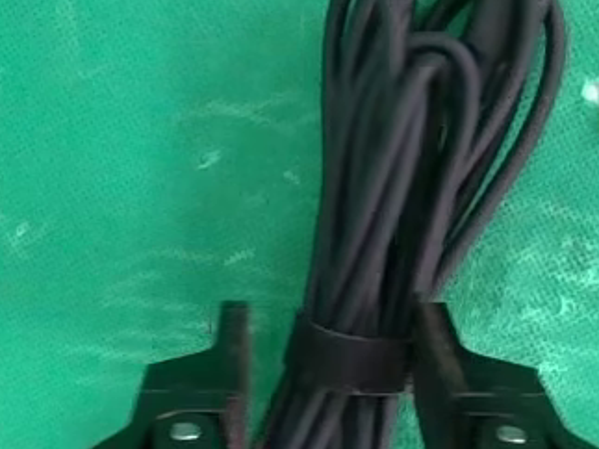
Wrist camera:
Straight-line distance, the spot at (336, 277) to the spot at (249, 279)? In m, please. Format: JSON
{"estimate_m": 0.029}

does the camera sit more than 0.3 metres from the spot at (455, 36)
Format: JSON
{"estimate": false}

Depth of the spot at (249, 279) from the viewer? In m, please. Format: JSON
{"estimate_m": 0.183}

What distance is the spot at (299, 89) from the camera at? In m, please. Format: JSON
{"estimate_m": 0.181}

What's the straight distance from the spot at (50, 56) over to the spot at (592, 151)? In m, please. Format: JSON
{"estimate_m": 0.121}

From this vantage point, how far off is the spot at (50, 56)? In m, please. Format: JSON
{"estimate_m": 0.186}

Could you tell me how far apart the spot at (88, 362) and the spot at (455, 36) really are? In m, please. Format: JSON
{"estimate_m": 0.110}

